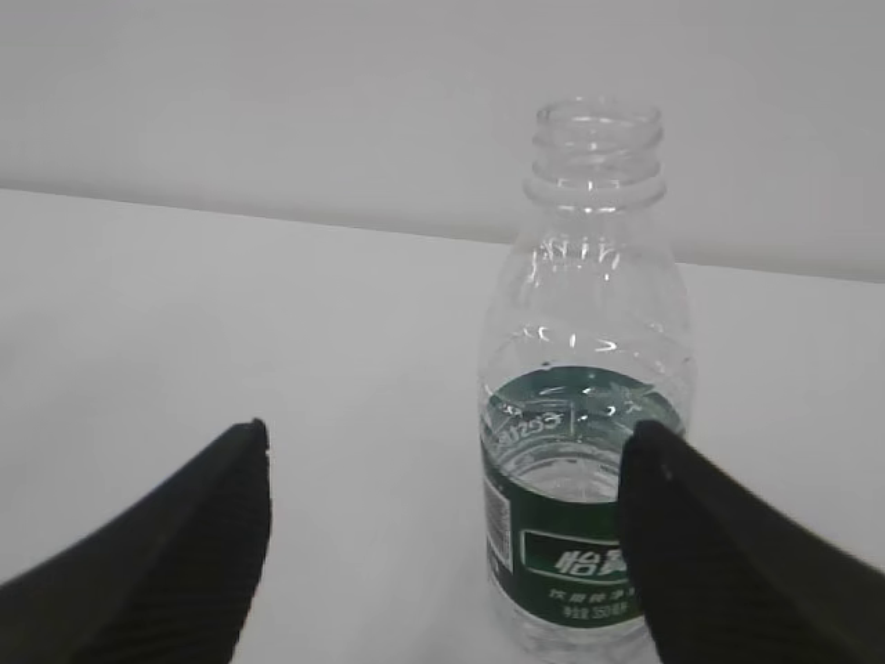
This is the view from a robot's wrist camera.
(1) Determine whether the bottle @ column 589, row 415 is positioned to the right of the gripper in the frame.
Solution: yep
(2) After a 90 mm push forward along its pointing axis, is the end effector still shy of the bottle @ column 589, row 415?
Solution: nope
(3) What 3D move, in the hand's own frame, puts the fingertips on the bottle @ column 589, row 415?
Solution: right 41 mm, down 28 mm, forward 52 mm
